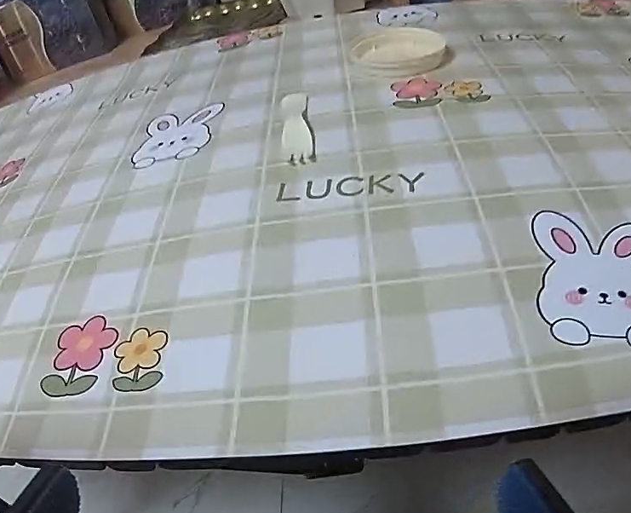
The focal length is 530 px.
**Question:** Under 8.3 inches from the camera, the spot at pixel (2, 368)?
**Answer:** no

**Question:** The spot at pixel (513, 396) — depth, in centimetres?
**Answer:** 20 centimetres

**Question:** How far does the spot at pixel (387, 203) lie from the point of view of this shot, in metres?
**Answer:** 0.31 metres

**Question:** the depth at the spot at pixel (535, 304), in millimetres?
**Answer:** 238 millimetres

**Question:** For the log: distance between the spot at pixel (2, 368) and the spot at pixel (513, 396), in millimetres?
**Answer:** 281 millimetres

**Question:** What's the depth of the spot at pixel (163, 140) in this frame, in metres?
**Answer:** 0.43 metres

